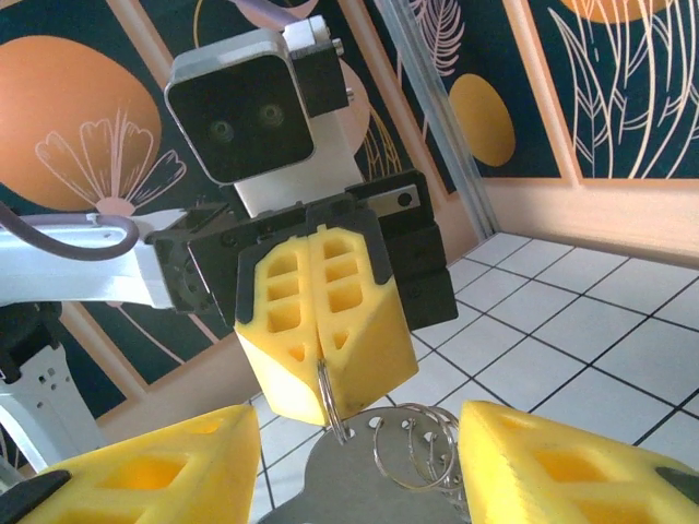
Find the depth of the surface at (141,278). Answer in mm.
281 mm.
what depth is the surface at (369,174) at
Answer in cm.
85.5 cm.
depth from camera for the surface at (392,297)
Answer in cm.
12.7 cm.
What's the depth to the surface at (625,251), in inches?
25.5 in.
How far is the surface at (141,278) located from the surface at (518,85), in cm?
62.3 cm.
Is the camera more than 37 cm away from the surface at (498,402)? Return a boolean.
True
